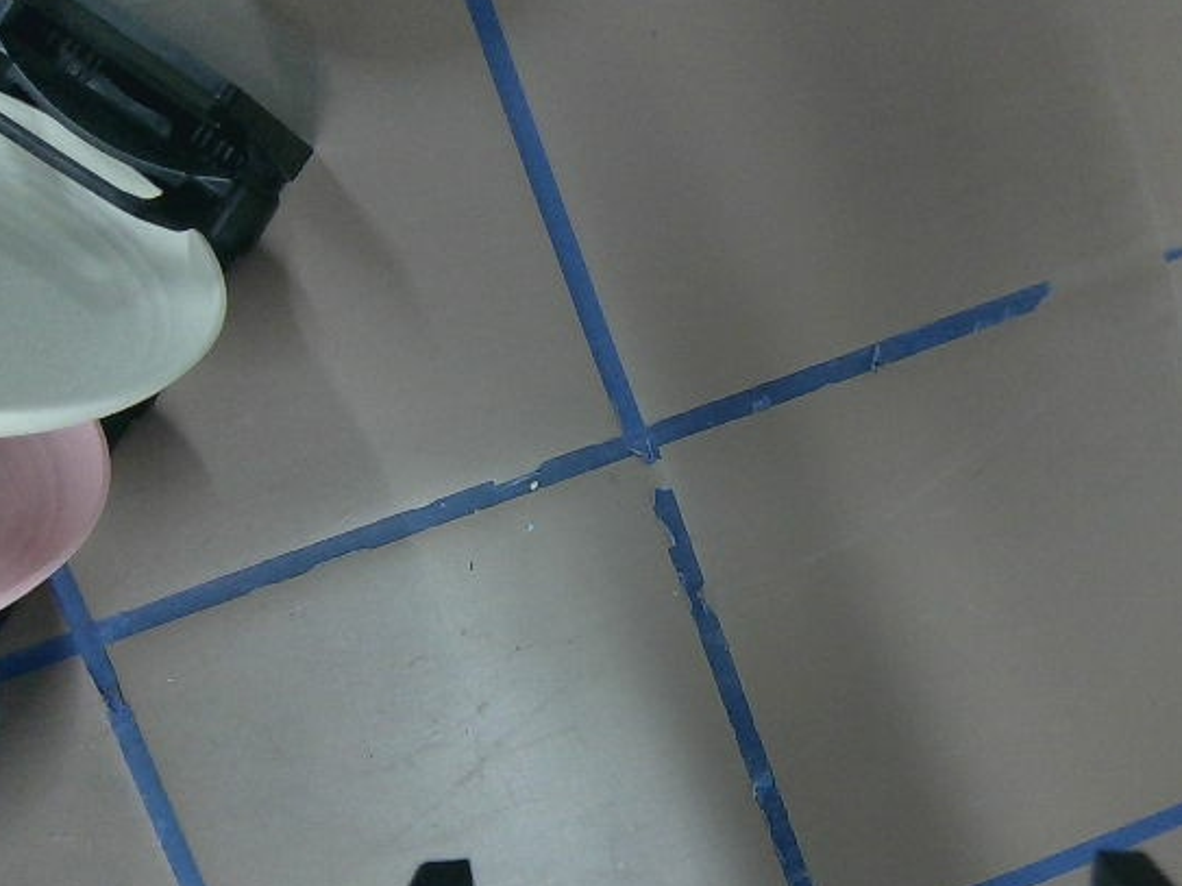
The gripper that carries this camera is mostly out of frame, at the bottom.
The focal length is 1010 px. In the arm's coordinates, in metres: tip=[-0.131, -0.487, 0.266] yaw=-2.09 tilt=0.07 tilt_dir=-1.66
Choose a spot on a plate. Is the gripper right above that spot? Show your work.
Plate: pixel (107, 297)
Spot straight below the gripper: (685, 604)
Offset right in the image ≈ -0.189 m
Offset up in the image ≈ 0.118 m
Image right, in the arm's axes = (cos(yaw), sin(yaw)) = (cos(-2.09), sin(-2.09)) = (-0.496, -0.868)
Image up, in the arm's axes = (-sin(yaw), cos(yaw)) = (0.868, -0.496)
Move = offset right × image right + offset up × image up = -0.189 × (-0.496, -0.868) + 0.118 × (0.868, -0.496) = (0.196, 0.106) m
Goal = tip + move = (-0.131, -0.487) + (0.196, 0.106) = (0.065, -0.381) m
Distance to move = √(0.196² + 0.106²) = 0.223 m
Lined up (within 0.02 m)? 0.223 ≥ 0.02, so no
